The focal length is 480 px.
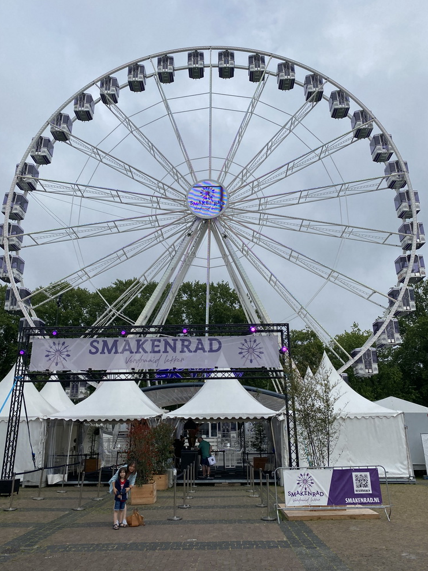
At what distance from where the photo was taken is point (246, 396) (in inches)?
721

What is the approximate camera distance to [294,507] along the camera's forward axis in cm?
995

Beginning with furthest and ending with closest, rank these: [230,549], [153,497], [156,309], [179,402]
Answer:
1. [156,309]
2. [179,402]
3. [153,497]
4. [230,549]

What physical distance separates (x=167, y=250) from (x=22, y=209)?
6276 millimetres

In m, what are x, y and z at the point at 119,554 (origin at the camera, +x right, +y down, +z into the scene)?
(-1.45, 4.13, 7.37)

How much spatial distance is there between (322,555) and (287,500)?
116 inches

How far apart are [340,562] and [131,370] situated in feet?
39.0

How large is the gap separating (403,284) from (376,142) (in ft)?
20.1

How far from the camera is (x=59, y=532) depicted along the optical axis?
9.16 meters

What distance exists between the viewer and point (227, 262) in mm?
19944

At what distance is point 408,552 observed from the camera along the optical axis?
23.8 ft

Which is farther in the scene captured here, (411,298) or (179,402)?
(179,402)

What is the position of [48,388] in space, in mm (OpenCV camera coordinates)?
(-7714, 4785, 22346)

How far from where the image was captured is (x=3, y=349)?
37.0 m

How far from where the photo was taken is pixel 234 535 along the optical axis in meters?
8.62

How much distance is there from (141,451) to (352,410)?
935cm

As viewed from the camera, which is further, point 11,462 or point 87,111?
point 87,111

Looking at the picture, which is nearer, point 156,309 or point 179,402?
point 179,402

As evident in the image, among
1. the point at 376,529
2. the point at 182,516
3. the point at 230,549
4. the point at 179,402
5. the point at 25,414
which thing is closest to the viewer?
the point at 230,549

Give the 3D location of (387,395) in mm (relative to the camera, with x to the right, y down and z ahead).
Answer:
(12327, 7786, 34225)

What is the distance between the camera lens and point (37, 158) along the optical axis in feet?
66.8

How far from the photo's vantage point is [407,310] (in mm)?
19316

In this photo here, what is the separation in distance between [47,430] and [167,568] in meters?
12.6
